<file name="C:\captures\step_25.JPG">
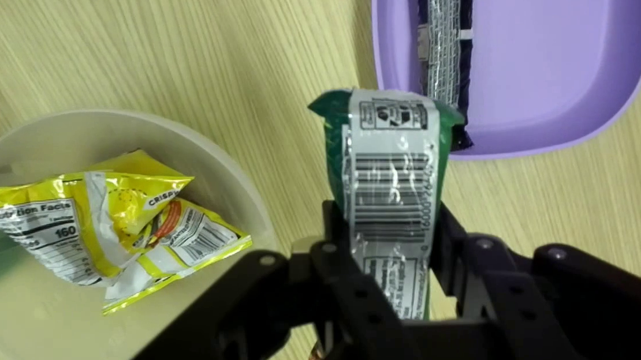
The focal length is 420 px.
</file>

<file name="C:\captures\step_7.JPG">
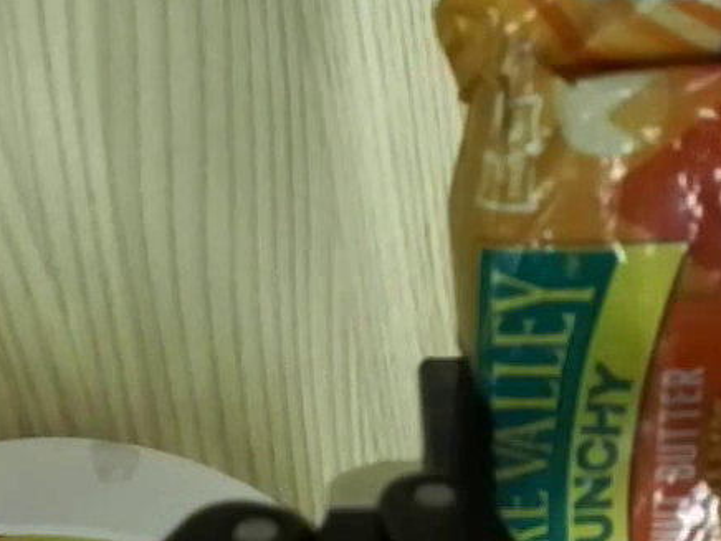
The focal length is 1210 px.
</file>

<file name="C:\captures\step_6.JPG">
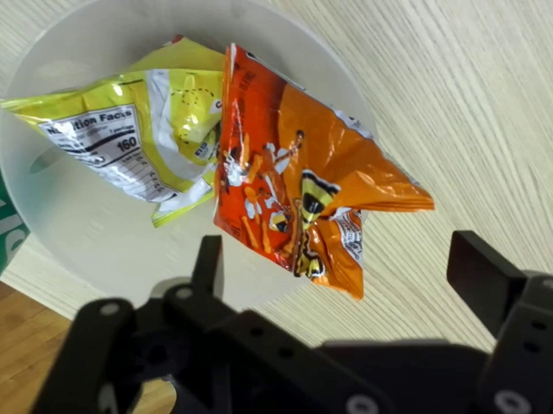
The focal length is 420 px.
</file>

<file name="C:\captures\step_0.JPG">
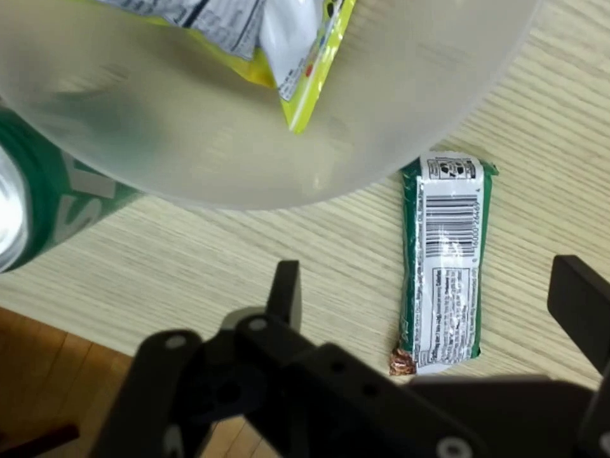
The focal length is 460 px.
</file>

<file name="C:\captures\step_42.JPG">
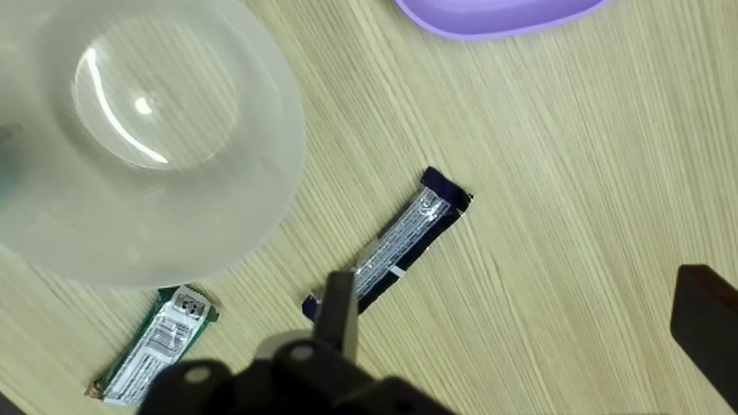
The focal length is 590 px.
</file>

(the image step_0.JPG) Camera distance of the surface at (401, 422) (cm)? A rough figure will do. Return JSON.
{"result_cm": 7}
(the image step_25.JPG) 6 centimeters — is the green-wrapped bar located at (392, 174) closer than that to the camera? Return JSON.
{"result": false}
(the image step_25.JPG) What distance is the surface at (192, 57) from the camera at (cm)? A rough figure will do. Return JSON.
{"result_cm": 31}
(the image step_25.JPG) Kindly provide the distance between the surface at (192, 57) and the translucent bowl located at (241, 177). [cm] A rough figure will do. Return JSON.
{"result_cm": 10}
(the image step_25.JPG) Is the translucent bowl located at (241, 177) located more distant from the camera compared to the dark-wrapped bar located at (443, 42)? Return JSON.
{"result": true}
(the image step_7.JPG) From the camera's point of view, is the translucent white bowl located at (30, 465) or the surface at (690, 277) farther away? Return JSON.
{"result": "translucent white bowl located at (30, 465)"}
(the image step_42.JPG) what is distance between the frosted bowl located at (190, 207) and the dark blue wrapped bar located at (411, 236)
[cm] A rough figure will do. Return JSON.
{"result_cm": 17}
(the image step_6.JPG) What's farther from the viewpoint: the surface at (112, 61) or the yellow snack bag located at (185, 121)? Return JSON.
{"result": "surface at (112, 61)"}
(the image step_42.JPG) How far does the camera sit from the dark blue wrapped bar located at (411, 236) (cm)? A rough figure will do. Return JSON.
{"result_cm": 46}
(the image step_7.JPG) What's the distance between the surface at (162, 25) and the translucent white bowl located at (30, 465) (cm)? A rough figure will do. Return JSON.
{"result_cm": 10}
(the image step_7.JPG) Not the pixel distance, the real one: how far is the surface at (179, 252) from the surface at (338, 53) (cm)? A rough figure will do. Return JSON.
{"result_cm": 6}
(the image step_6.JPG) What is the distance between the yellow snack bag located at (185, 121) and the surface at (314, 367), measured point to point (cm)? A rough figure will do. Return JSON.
{"result_cm": 17}
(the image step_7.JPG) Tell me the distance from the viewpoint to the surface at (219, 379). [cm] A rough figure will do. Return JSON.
{"result_cm": 32}
